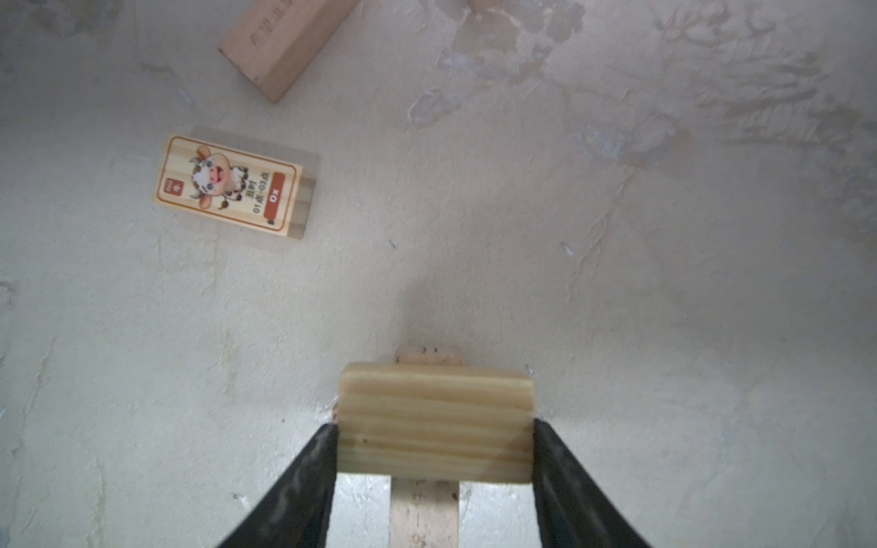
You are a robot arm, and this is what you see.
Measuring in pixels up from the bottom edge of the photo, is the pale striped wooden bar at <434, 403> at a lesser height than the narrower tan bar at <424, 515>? no
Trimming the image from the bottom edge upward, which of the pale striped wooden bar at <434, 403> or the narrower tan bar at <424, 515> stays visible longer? the pale striped wooden bar
